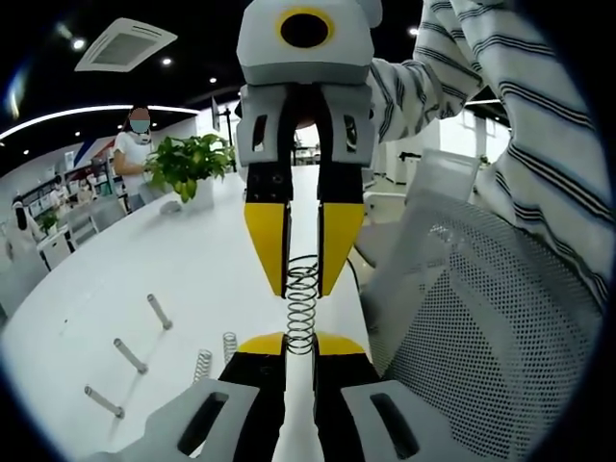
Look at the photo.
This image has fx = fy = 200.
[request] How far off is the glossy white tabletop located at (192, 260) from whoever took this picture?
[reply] Approximately 40.1 cm
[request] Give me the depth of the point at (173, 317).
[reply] Approximately 24.9 cm
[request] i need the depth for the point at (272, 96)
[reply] Approximately 10.0 cm
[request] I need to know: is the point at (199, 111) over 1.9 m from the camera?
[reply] Yes
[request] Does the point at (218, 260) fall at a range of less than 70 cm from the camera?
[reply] Yes
